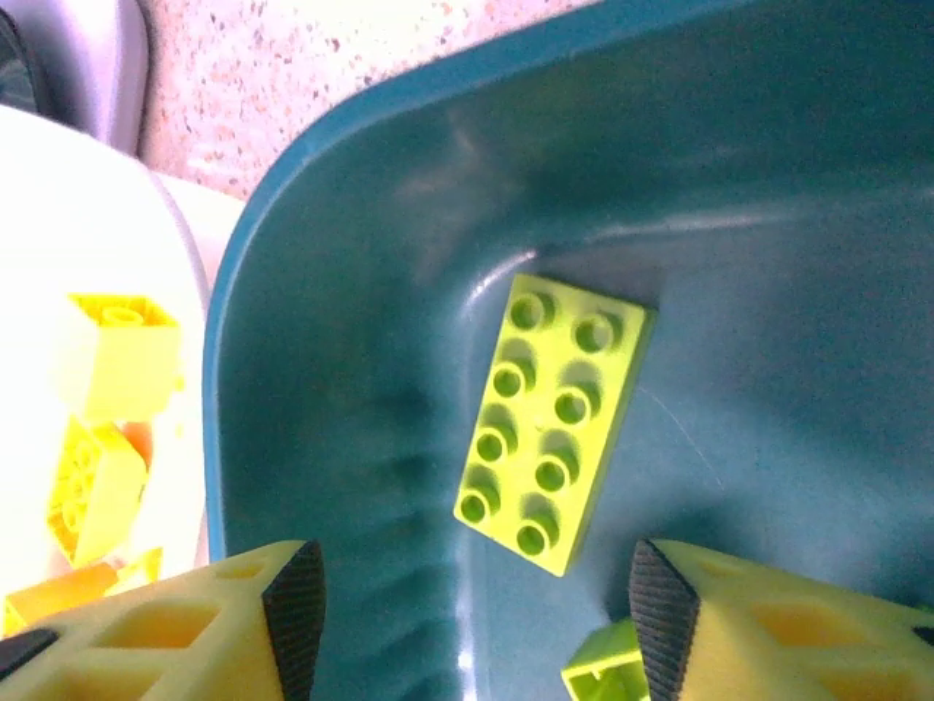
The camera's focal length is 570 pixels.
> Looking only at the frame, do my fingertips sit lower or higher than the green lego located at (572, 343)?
Lower
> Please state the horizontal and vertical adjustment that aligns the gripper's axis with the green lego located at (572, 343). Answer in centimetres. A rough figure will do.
Right: 2 cm, up: 2 cm
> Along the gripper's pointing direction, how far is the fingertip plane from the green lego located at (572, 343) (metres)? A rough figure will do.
Roughly 0.04 m
